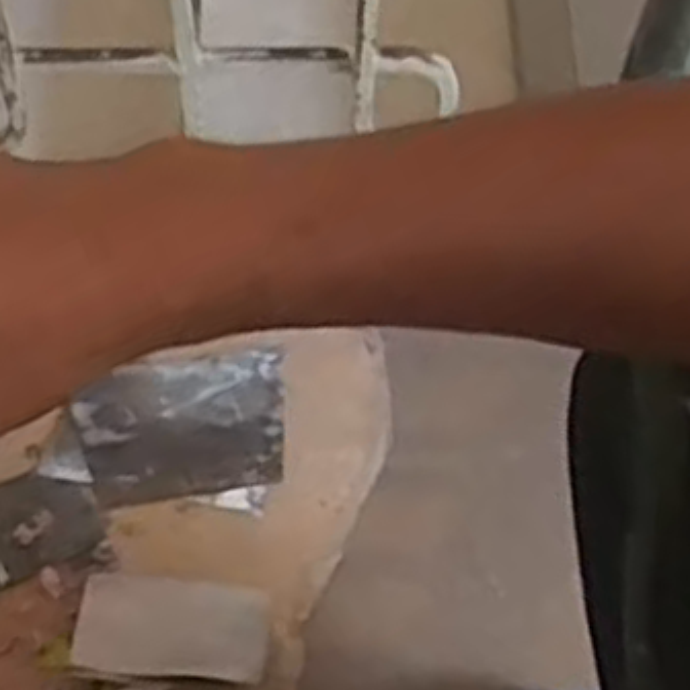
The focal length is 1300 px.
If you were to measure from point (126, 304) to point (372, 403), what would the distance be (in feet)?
1.896

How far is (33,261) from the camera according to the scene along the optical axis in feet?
0.929

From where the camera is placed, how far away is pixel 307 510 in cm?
83.4

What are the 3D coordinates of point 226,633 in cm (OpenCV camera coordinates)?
(-7.2, 17.5, 78.1)

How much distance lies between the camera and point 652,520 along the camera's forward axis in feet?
1.350

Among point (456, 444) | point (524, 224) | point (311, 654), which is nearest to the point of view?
point (524, 224)

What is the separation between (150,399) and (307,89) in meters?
0.241

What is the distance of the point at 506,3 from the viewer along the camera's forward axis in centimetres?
130.8

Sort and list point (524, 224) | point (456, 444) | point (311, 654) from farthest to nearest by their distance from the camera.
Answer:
point (456, 444), point (311, 654), point (524, 224)

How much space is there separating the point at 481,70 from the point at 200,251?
106.4 cm

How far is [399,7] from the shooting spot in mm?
1324

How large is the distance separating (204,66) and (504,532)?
0.348 metres

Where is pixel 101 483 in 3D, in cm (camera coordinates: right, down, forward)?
(-15.6, 8.9, 82.3)

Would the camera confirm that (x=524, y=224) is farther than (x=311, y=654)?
No

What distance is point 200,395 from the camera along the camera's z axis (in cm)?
87.0

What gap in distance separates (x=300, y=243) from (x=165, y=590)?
0.527 m

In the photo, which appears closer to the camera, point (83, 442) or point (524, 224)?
point (524, 224)

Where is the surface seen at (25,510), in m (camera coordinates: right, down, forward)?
(-0.202, 0.104, 0.808)

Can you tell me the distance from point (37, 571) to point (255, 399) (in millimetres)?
183

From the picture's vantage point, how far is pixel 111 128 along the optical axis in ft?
4.175

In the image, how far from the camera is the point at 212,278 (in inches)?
11.66

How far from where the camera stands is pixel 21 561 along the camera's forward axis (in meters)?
0.796
